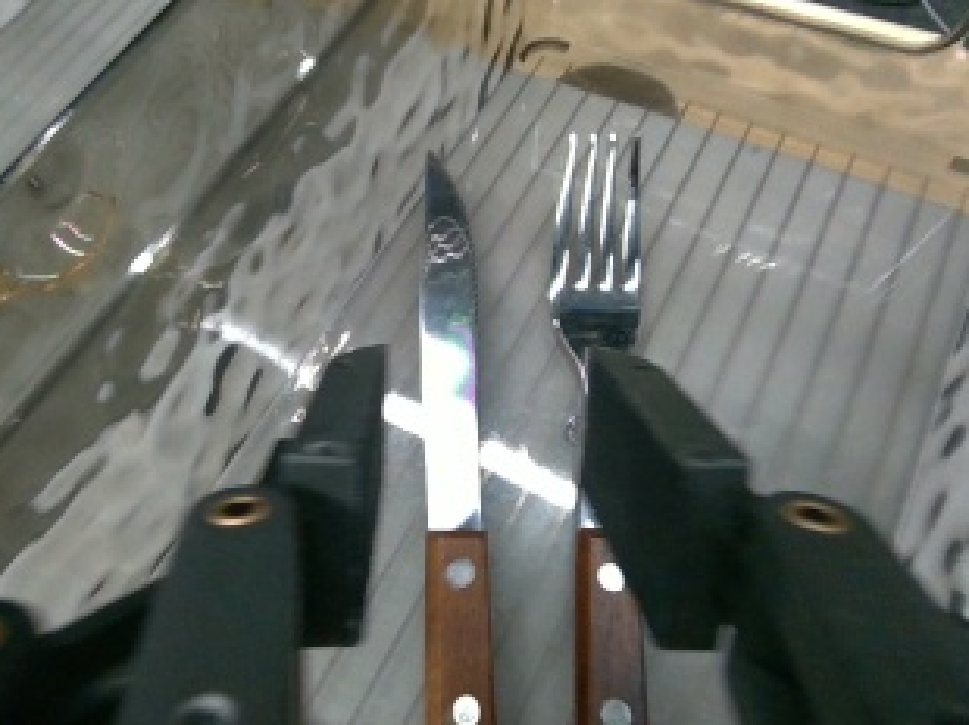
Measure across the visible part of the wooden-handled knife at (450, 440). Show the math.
True span ≈ 1.3 cm
Edges: (424, 442), (477, 439)
Span in the image = √((477 − 424)² + (442 − 439)²) = 53 px
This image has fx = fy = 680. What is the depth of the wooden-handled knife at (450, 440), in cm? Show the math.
Depth = focal length × true span / span in the image = 680 × 1.3 / 53 = 16.7 cm
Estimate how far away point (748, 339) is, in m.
0.180
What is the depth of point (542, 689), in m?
0.149
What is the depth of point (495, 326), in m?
0.188
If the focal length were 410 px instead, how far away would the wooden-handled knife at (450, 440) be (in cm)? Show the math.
Depth = focal length × true span / span in the image = 410 × 1.3 / 53 = 10.1 cm
